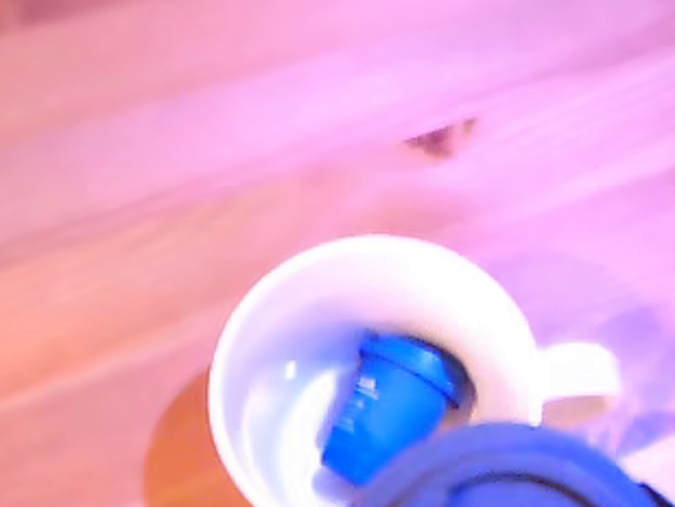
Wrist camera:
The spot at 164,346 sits 13.2 in from the camera.
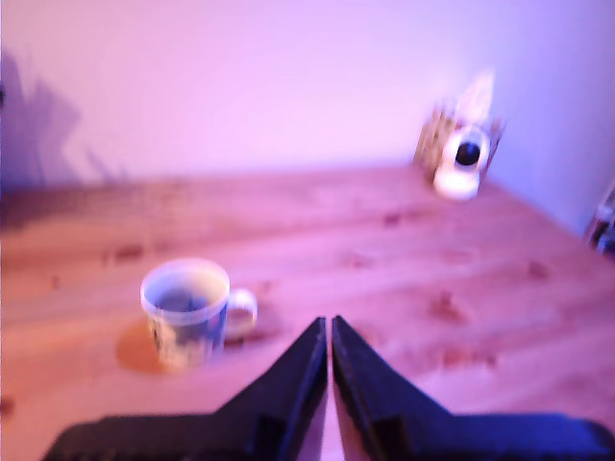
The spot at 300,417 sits 3.0 in from the camera.
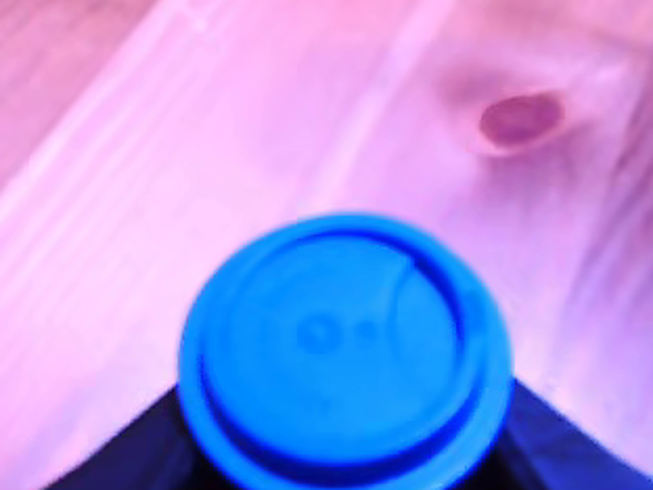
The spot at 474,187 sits 6.5 in from the camera.
